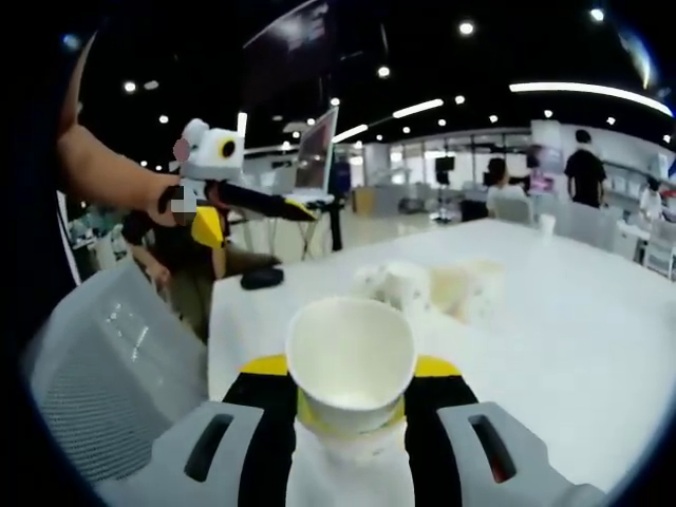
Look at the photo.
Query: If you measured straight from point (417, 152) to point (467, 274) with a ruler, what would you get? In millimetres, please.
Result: ~6395 millimetres
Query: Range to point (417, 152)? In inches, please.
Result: ~221.1 inches
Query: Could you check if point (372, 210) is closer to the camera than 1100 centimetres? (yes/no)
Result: Yes
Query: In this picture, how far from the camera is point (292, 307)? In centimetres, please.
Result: ~35.1 centimetres
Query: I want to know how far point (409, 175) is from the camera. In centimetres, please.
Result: ~580.1 centimetres
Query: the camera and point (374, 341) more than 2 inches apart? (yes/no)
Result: Yes
